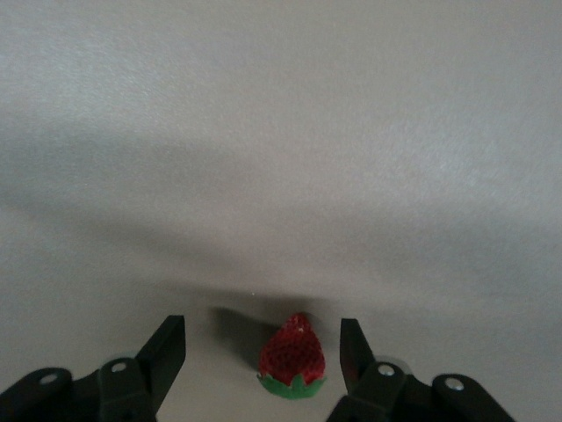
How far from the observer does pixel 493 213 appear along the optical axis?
167 mm

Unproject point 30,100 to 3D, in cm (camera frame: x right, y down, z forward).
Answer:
(-11.6, -5.2, 15.4)

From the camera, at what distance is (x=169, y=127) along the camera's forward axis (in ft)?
0.52

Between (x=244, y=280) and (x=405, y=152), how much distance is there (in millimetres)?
100

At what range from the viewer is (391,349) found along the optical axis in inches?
6.94

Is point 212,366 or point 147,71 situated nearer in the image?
point 147,71

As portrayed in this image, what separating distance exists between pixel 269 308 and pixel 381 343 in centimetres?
6.1

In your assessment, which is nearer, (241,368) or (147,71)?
(147,71)

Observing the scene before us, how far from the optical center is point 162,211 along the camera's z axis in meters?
0.16

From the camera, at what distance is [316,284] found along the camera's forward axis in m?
0.17

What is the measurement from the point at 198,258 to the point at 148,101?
7.7cm

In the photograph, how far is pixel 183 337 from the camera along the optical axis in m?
0.15

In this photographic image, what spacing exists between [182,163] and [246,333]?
0.09 meters

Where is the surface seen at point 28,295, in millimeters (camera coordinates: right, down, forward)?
(-126, 40, 167)

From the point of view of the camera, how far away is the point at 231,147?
0.523 feet

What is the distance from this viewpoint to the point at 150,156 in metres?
0.16

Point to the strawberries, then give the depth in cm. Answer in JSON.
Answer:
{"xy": [294, 359], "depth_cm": 15.6}
